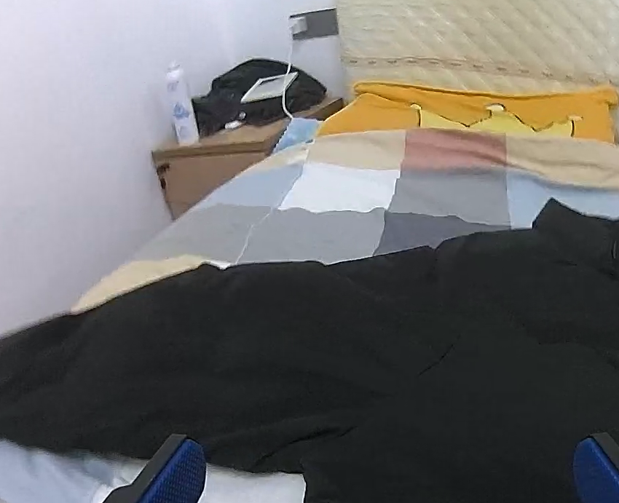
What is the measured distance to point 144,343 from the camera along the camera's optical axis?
37.9cm

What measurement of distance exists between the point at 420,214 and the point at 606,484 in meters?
0.569

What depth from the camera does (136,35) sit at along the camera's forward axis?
3.605 feet

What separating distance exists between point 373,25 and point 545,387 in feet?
3.430

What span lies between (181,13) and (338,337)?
126.6cm

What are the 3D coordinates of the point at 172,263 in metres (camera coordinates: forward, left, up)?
(0.626, 0.197, -0.014)

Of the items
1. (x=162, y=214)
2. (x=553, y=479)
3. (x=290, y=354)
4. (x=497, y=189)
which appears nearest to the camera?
(x=553, y=479)

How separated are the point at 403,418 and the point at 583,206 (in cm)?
48.5

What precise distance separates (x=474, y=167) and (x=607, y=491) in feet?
2.291

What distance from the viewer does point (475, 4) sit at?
91.1 cm

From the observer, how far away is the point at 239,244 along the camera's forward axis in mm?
636

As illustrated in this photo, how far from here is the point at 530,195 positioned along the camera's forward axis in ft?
2.055

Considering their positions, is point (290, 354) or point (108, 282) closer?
point (290, 354)

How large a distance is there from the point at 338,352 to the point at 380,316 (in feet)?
0.174

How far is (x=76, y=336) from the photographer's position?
420mm

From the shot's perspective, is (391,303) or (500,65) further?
(500,65)

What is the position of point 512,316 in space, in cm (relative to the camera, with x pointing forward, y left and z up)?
(35.9, -17.5, -5.5)

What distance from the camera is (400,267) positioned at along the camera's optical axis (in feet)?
1.417

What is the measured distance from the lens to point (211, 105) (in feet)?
4.047

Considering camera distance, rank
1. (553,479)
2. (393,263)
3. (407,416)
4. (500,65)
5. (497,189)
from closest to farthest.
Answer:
(553,479) < (407,416) < (393,263) < (497,189) < (500,65)

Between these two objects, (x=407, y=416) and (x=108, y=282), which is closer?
(x=407, y=416)

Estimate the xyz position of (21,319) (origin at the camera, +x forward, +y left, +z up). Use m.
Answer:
(0.905, 0.698, -0.132)

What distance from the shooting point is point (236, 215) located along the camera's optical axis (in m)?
0.722
